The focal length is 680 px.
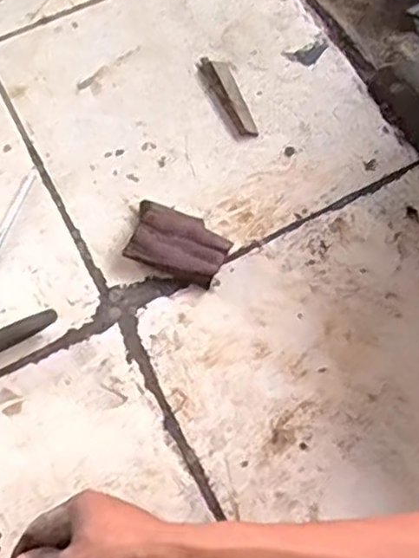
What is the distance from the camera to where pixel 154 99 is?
82.0 centimetres

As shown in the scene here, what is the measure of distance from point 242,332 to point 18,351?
231mm

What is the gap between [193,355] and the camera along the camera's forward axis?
71.5cm

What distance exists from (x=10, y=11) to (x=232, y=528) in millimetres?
716

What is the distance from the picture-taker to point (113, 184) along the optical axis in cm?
78.5

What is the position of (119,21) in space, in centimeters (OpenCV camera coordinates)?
(-11.7, -33.3, 86.8)

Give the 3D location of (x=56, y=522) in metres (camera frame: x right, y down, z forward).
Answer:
(-0.110, 0.176, 0.515)

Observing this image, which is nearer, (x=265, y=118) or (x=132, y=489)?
(x=132, y=489)

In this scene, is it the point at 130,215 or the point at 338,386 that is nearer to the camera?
the point at 338,386

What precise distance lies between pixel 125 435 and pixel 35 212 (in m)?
0.268

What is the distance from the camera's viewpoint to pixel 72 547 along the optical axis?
483 mm

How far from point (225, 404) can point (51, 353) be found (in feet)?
0.613

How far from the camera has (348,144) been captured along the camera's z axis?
0.794 m

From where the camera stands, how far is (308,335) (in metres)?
0.718

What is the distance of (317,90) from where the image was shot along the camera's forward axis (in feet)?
2.687

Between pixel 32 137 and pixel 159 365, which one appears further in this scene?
pixel 32 137

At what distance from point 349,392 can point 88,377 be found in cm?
26.6

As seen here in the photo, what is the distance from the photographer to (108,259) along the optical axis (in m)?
0.759

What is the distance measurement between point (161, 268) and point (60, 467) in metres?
0.222

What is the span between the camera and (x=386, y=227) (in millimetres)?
759

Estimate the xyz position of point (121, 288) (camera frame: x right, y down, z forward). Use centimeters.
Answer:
(-9.5, 1.0, 74.4)
